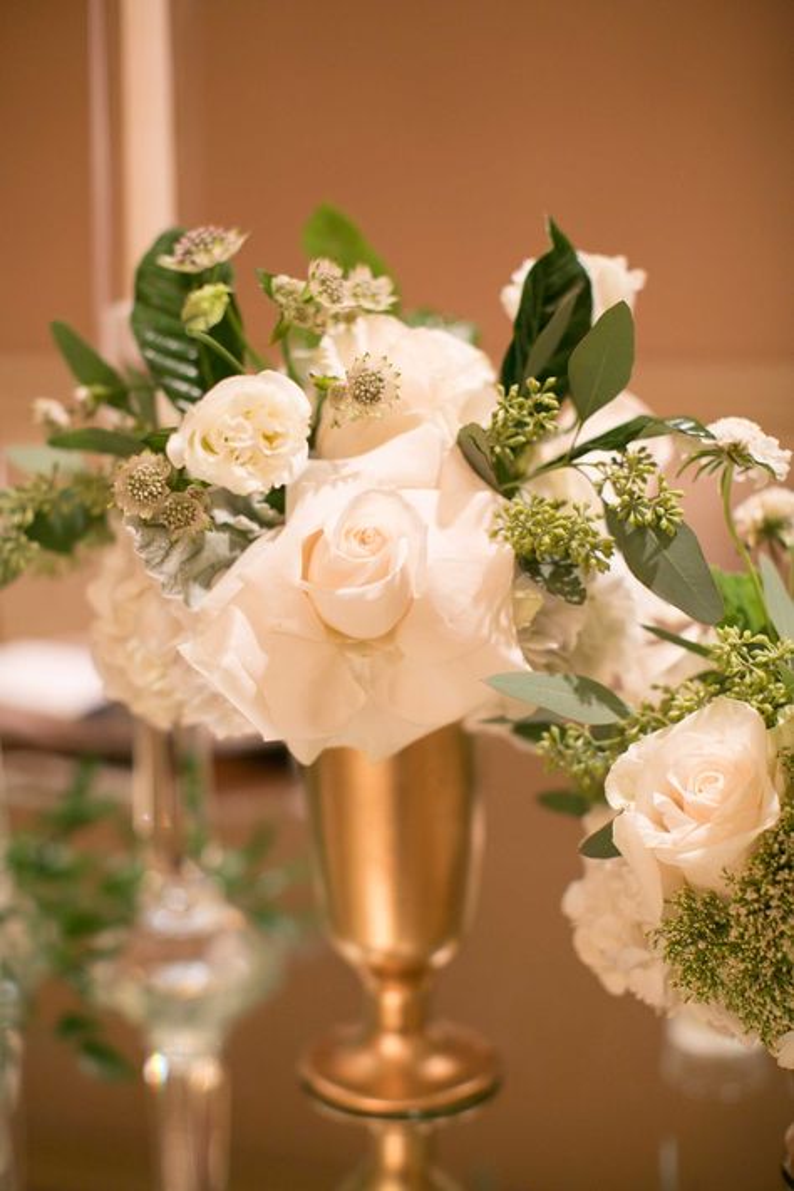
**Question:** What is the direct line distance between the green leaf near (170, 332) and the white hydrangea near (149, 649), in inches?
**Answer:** 5.3 in.

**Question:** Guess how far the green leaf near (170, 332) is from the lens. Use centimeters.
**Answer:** 82.3 cm.

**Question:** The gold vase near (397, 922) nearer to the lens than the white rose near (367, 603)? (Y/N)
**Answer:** N.

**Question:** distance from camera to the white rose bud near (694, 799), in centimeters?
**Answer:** 69.0 cm.

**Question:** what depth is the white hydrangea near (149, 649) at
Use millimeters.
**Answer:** 818 mm.

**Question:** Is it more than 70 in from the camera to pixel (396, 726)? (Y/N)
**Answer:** N.

